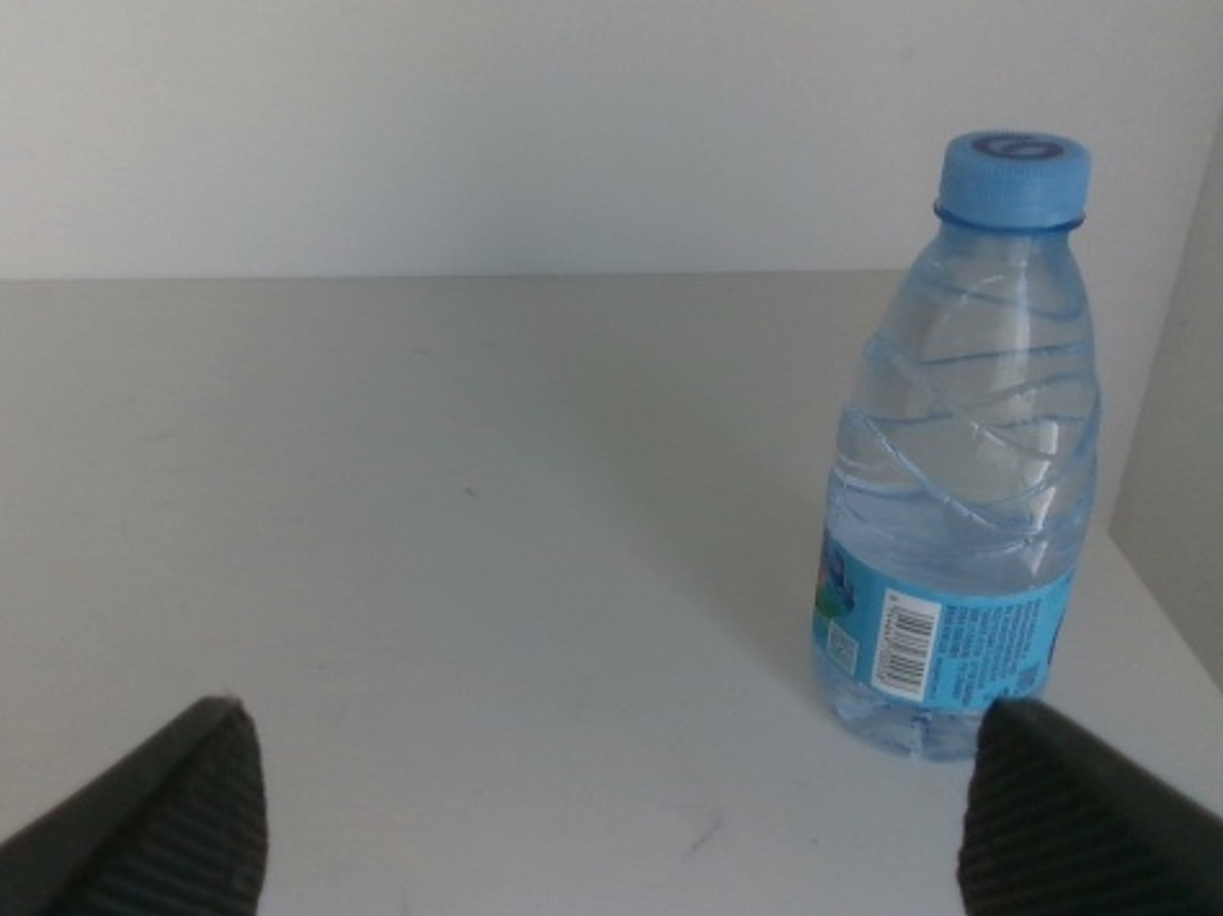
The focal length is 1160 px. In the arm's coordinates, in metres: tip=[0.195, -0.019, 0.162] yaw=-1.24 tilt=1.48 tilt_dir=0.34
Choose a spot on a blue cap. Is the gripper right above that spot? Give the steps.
Blue cap: at (1015, 171)
Going straight down, the gripper lands: below the image
Gap right in the image ~ 0.090 m
Gap up in the image ~ 0.157 m
Image right, in the arm's axes = (cos(yaw), sin(yaw)) = (cos(-1.24), sin(-1.24)) = (0.325, -0.946)
Image up, in the arm's axes = (-sin(yaw), cos(yaw)) = (0.946, 0.325)
Move = gap right * image right + gap up * image up = 0.090 * (0.325, -0.946) + 0.157 * (0.946, 0.325) = (0.178, -0.034) m
New position = tip + move = (0.195, -0.019) + (0.178, -0.034) = (0.373, -0.053) m
Length of the move = sqrt(0.178**2 + (-0.034)**2) = 0.181 m
Lined up (within 0.02 m)? 0.181 >= 0.02, so no
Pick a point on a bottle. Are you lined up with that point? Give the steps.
Bottle: at (963, 468)
Going straight down, the gripper lands: below the image
Gap right in the image ~ 0.086 m
Gap up in the image ~ 0.154 m
Image right, in the arm's axes = (cos(yaw), sin(yaw)) = (cos(-1.24), sin(-1.24)) = (0.325, -0.946)
Image up, in the arm's axes = (-sin(yaw), cos(yaw)) = (0.946, 0.325)
Move = gap right * image right + gap up * image up = 0.086 * (0.325, -0.946) + 0.154 * (0.946, 0.325) = (0.174, -0.031) m
New position = tip + move = (0.195, -0.019) + (0.174, -0.031) = (0.369, -0.050) m
Length of the move = sqrt(0.174**2 + (-0.031)**2) = 0.177 m
Lined up (within 0.02 m)? 0.177 >= 0.02, so no
